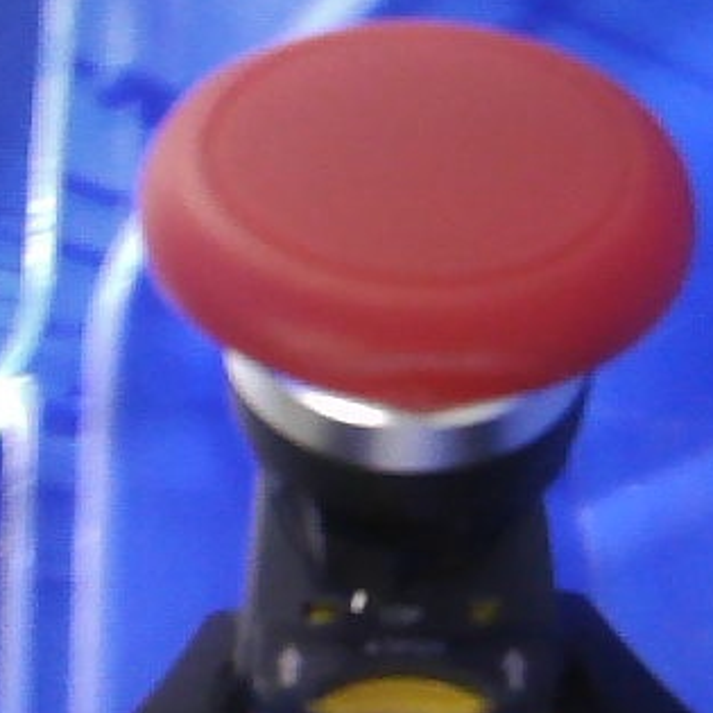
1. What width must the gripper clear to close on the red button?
0.035 m
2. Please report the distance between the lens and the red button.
0.071 m
